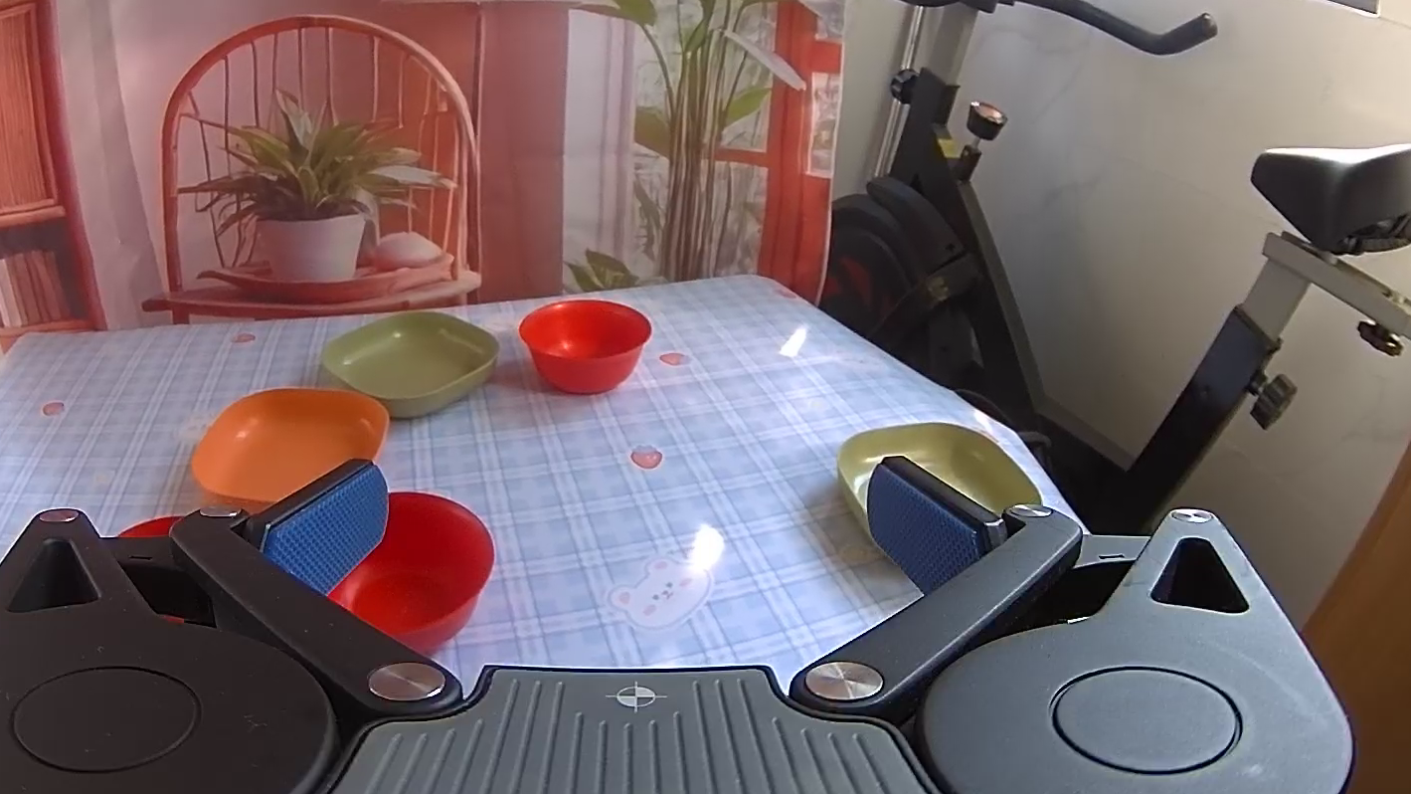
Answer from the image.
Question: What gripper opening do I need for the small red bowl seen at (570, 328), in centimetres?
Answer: It measures about 10.6 centimetres.

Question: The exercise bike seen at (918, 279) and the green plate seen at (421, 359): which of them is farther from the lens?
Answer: The more distant is the exercise bike.

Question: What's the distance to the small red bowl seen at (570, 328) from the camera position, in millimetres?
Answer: Roughly 699 millimetres from the viewpoint.

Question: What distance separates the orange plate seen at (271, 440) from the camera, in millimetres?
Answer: The camera is 544 millimetres from the orange plate seen at (271, 440).

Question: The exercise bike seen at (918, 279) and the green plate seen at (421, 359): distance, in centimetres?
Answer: Roughly 70.5 centimetres in a straight line.

